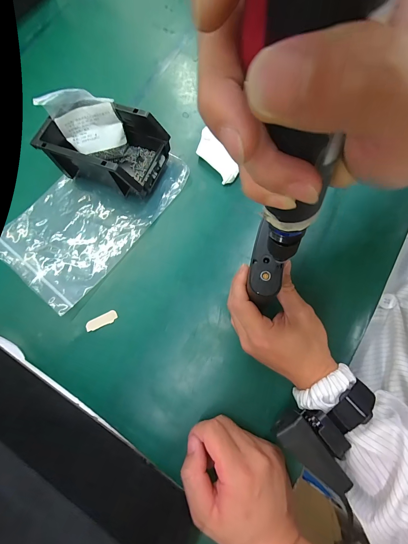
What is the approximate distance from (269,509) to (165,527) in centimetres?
8.7

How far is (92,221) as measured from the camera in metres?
0.40

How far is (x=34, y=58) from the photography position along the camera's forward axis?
21.28 inches

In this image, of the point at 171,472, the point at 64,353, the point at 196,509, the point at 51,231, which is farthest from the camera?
the point at 51,231

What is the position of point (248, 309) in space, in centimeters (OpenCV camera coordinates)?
(4.2, 3.6, 25.2)

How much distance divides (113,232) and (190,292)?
148 mm

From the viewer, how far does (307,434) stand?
0.23 m

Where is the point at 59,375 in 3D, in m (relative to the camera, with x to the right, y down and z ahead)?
(-0.178, 0.128, 0.326)

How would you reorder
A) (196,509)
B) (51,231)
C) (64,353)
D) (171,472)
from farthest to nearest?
1. (51,231)
2. (64,353)
3. (171,472)
4. (196,509)

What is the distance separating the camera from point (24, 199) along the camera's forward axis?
0.44m

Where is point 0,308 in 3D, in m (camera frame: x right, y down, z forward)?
(-0.274, 0.048, 0.356)

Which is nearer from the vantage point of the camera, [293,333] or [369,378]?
[293,333]

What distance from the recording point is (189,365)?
0.32m

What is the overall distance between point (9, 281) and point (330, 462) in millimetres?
424

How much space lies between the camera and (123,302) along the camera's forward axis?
0.35 meters

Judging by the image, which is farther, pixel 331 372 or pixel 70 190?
pixel 70 190

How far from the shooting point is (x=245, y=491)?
8.65 inches

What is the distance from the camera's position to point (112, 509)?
19.9 cm

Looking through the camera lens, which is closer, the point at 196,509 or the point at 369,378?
the point at 196,509

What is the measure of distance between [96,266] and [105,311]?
66mm

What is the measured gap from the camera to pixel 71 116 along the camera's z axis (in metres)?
0.38

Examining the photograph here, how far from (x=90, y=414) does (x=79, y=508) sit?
0.14 m

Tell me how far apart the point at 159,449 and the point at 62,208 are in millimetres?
357
